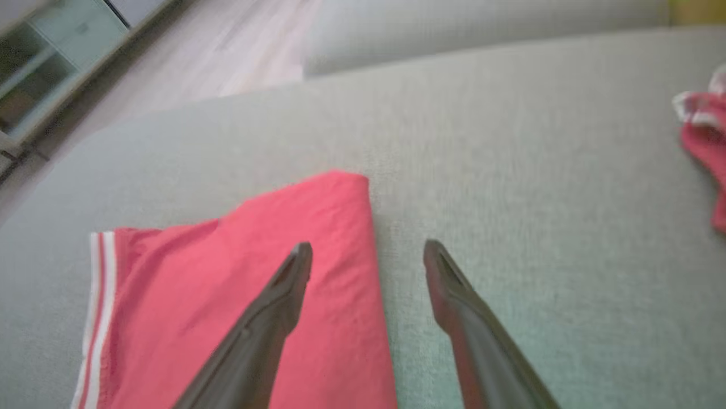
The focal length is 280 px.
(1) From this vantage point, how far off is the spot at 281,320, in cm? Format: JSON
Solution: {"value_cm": 7.6}
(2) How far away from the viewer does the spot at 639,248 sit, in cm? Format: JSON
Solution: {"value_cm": 14.3}
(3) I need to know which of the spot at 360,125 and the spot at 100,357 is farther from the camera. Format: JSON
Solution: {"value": "spot at 360,125"}
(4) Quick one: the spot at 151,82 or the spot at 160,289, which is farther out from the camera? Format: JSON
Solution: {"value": "spot at 151,82"}
